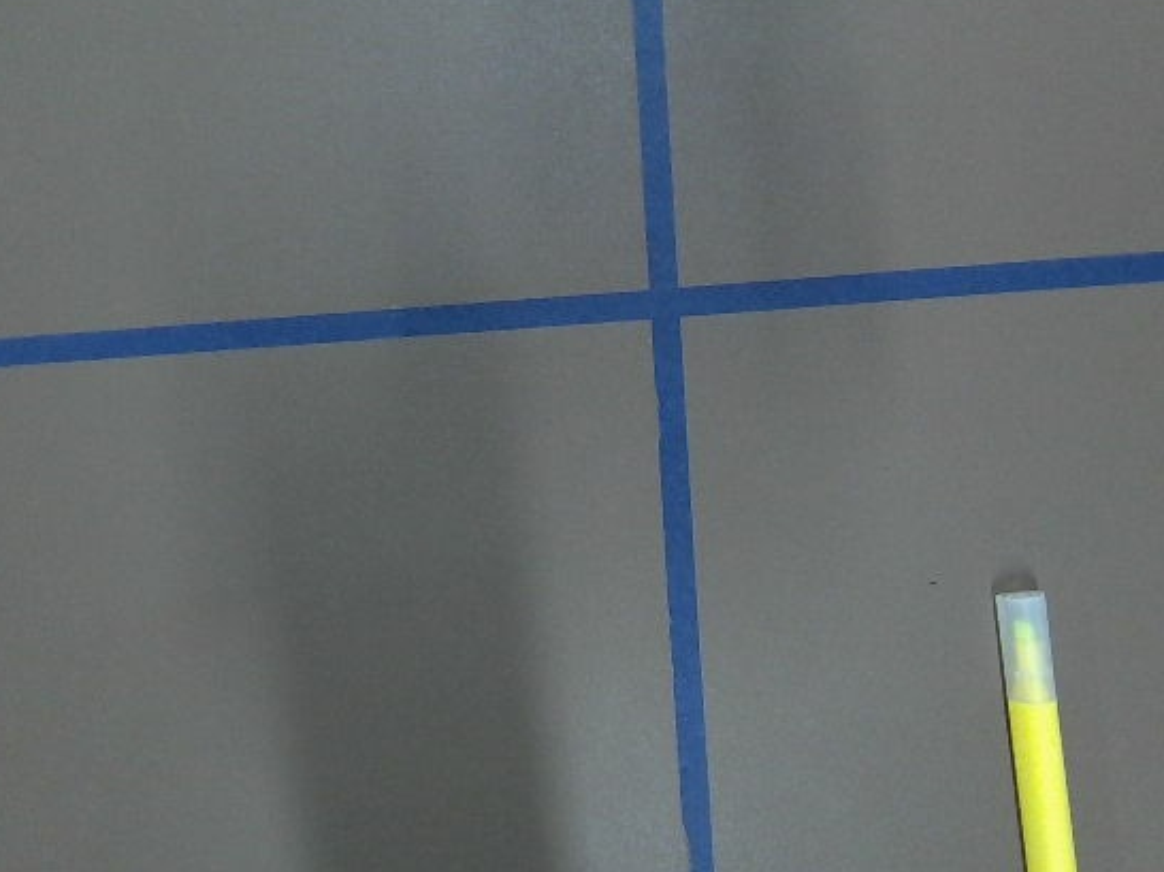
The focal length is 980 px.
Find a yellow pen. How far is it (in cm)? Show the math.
Location: (1043, 817)
Opposite edges: (1015, 796), (1070, 789)
Span in pixels = √((1070 − 1015)² + (796 − 789)²) = 55 px
Physical span ≈ 1.8 cm
Depth = focal length × physical span / span in pixels = 980 × 1.8 / 55 = 32.1 cm
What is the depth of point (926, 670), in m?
0.338
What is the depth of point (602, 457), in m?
0.341
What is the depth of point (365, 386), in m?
0.345
